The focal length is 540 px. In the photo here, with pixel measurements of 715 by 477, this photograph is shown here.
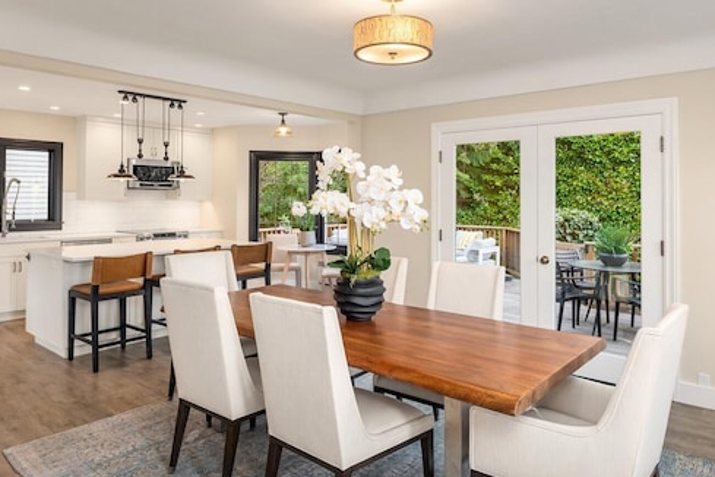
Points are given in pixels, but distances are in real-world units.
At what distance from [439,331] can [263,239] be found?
5.38 m

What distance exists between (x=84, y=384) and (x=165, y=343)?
3.72 feet

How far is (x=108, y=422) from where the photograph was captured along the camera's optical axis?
3206 mm

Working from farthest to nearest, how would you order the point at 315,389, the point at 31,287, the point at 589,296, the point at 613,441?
the point at 31,287 → the point at 589,296 → the point at 315,389 → the point at 613,441

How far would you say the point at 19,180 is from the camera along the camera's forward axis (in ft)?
20.9

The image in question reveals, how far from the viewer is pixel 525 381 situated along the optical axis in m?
1.79

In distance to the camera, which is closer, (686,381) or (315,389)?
(315,389)

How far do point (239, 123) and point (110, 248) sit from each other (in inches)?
110

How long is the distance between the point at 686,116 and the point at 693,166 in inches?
13.3

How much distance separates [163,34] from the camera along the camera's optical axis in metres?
3.57

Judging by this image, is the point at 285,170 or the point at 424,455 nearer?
the point at 424,455

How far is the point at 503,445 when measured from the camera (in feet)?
6.03

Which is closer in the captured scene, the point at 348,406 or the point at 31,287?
the point at 348,406

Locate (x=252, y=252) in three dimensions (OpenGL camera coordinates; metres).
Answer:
(-1.01, -0.14, -5.17)

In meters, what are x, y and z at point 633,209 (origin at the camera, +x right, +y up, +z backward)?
(2.00, 0.20, -3.90)

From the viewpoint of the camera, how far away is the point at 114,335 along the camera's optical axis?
4880mm

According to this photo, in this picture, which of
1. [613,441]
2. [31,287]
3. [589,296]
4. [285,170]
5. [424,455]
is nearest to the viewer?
[613,441]

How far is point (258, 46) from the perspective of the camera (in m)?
3.85

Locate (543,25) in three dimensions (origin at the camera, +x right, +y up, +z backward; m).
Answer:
(1.15, 1.31, -3.38)

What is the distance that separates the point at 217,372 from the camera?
235cm

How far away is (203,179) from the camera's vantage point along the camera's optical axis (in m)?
7.73

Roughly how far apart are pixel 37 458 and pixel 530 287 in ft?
11.7

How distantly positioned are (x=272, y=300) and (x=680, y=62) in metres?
3.29
